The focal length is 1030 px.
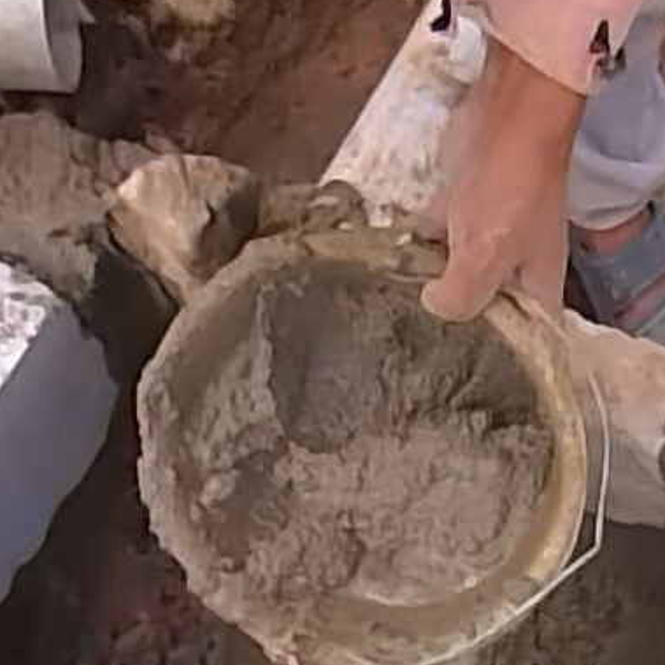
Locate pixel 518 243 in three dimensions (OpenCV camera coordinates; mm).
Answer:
(82, -39, 455)

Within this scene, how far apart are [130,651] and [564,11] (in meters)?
0.659

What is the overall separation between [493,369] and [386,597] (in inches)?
6.17

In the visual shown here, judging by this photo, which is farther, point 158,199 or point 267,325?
point 158,199

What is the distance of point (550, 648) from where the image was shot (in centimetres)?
86.0

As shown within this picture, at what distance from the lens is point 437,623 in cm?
52.2

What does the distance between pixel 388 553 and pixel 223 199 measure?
31.7 centimetres

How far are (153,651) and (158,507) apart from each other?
1.097 ft

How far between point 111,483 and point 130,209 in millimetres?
276

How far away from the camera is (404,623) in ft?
1.753

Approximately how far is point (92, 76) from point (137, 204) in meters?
0.327

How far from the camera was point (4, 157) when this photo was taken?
0.843m

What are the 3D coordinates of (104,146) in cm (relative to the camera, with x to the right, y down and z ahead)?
(-17.3, -14.0, 84.2)

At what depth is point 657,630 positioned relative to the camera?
32.00 inches

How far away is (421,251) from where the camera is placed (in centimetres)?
51.4

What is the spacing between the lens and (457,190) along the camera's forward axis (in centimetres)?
46.3

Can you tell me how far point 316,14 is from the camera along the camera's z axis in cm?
103.6

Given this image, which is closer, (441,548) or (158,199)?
(441,548)

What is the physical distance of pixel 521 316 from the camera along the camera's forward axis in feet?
1.627

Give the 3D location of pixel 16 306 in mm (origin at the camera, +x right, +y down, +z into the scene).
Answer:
(-227, -16, 786)
